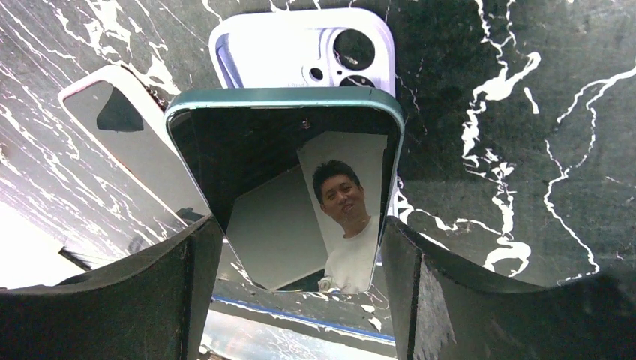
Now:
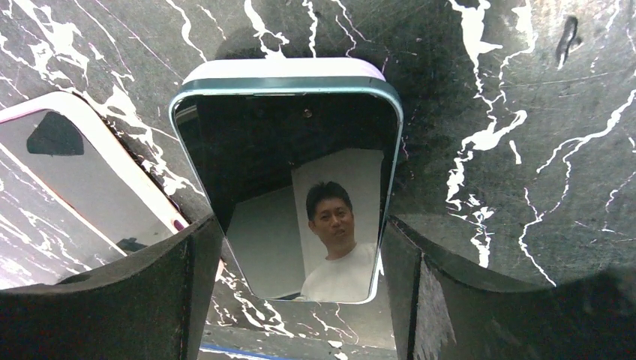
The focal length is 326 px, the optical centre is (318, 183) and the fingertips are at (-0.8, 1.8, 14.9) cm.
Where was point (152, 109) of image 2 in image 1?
[185, 77]
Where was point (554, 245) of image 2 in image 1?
[584, 205]
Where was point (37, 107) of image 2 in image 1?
[94, 79]
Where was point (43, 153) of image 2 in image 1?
[110, 129]
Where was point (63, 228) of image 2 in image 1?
[126, 192]
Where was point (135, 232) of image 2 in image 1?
[191, 200]
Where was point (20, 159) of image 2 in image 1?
[89, 129]
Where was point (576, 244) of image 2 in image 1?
[610, 203]
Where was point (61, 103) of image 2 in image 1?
[112, 75]
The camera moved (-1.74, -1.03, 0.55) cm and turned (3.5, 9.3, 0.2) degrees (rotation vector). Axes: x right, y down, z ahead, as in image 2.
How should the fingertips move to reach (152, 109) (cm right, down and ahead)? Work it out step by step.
Match in image 1: (185, 77)
Lens distortion: small
Without the rotation = (185, 77) rotated by (-3.5, -9.3, -0.2) degrees = (121, 91)
Disparity in x = 121 − 152 = -31 px
Pixels from centre = 121 − 318 = -197 px
Depth = (focal length × move right − pixels from centre × move ahead) / disparity = (326 × (-1.74) − (-197) × 0.55) / (-31) = (-567.24 − (-108.35)) / (-31) = -458.89 / (-31) = 14.8 cm
Right of the camera = (x − centre x) × depth / focal length = (152 − 318) × 14.8 / 326 = -7.5 cm
Down from the camera = (y − centre y) × depth / focal length = (109 − 183) × 14.8 / 326 = -3.4 cm
From the fingertips = (right, down, depth) − fingertips = (-7.5, -3.4, 14.8) − (-0.8, 1.8, 14.9) = (-6.7, -5.2, -0.1) cm
If I closed now, would that point be between the fingertips? no
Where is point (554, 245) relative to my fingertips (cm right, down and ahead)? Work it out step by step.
Match in image 1: (584, 205)
Lens distortion: small
Without the rotation = (584, 205) rotated by (-3.5, -9.3, -0.2) degrees = (507, 221)
Disparity in x = 507 − 554 = -47 px
Pixels from centre = 507 − 318 = 189 px
Depth = (focal length × move right − pixels from centre × move ahead) / disparity = (326 × (-1.74) − 189 × 0.55) / (-47) = (-567.24 − 103.95) / (-47) = -671.19 / (-47) = 14.3 cm
Right of the camera ≈ 10.5 cm
Down from the camera ≈ 2.8 cm
From the fingertips = (right, down, depth) − fingertips = (10.5, 2.8, 14.3) − (-0.8, 1.8, 14.9) = (11.3, 1.0, -0.6) cm
If I closed now, would that point be between the fingertips? no
